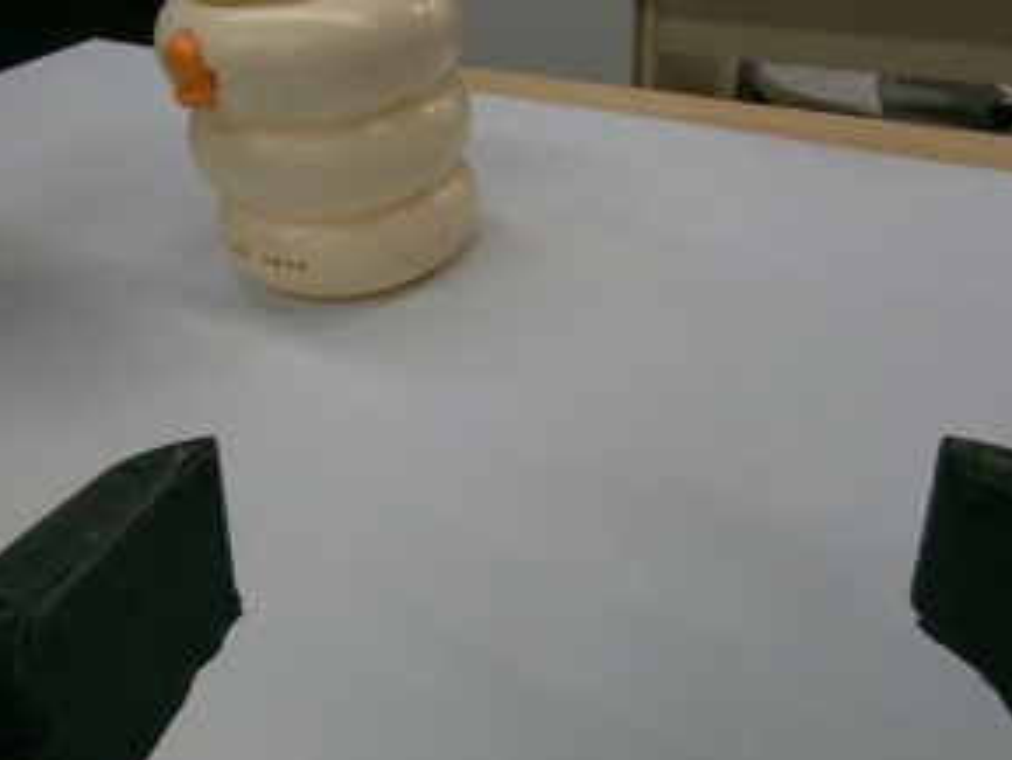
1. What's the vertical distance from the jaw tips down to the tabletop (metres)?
0.071
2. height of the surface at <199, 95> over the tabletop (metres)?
0.079
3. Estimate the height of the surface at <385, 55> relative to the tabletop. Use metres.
0.083
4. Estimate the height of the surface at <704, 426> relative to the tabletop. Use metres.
0.000
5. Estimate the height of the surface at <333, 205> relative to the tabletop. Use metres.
0.039
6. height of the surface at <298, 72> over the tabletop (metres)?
0.083
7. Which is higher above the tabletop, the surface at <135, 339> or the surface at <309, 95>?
surface at <309, 95>
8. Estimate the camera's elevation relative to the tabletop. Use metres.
0.151
